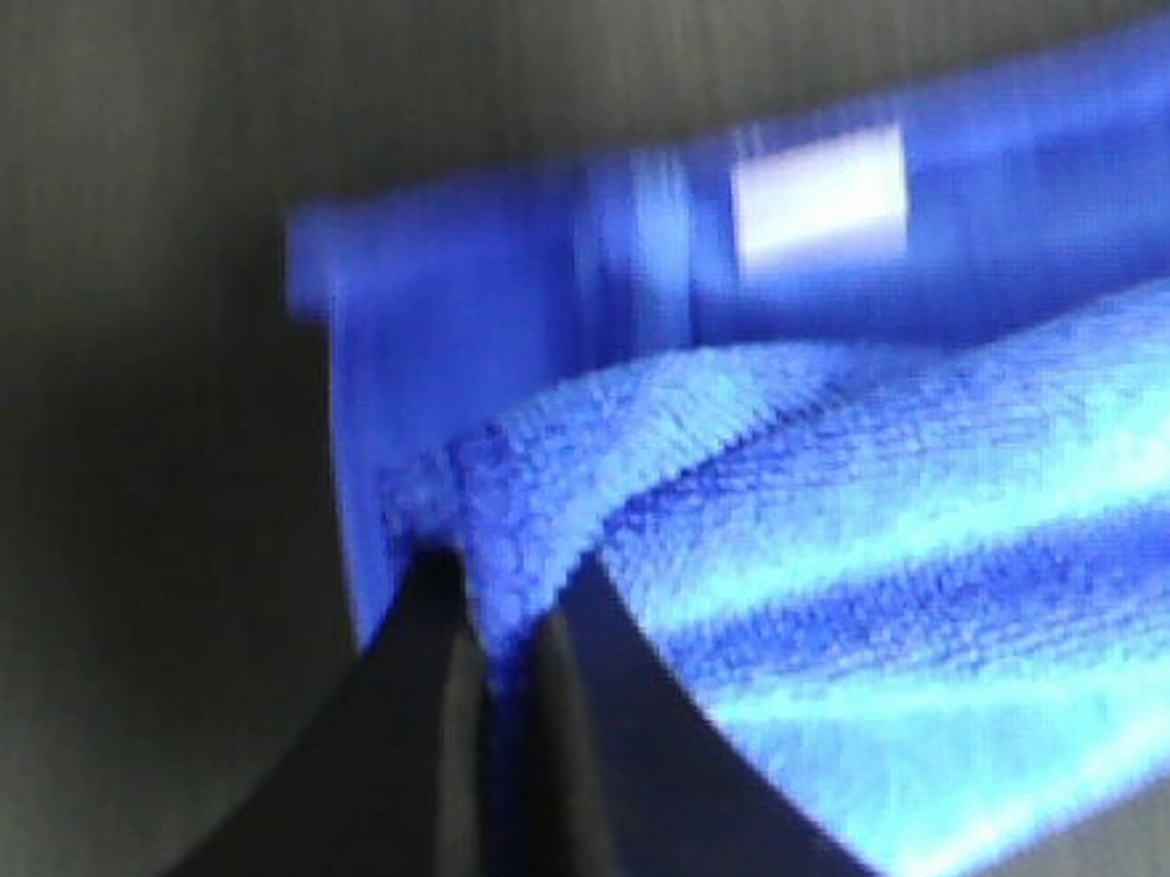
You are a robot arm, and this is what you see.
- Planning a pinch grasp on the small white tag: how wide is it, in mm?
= 16
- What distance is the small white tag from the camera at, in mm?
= 172
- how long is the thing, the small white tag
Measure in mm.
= 24
